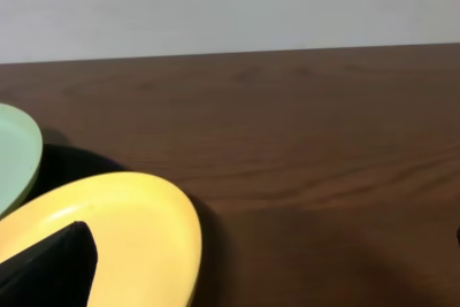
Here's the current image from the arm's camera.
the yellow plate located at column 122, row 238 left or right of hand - left
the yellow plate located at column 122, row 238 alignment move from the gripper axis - left by 4 in, down by 5 in
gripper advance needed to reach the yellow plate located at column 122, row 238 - 5 in
